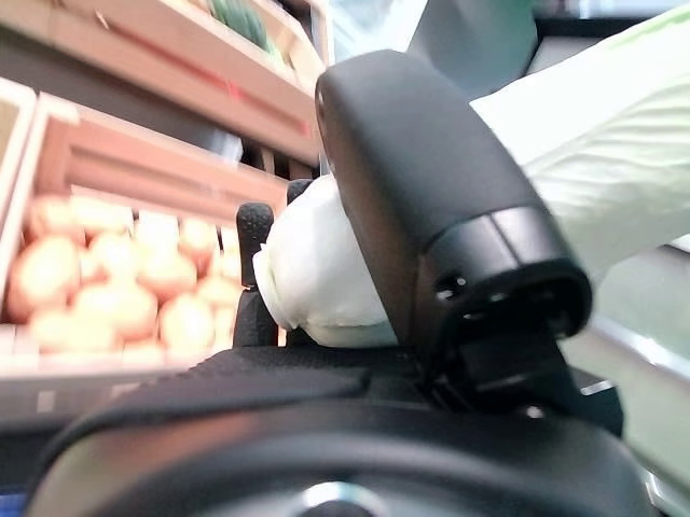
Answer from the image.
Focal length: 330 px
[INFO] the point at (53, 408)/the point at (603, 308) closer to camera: point at (53, 408)
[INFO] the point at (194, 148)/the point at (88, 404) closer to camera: point at (88, 404)
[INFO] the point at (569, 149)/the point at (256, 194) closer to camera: point at (569, 149)
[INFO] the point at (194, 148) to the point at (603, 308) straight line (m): 2.037
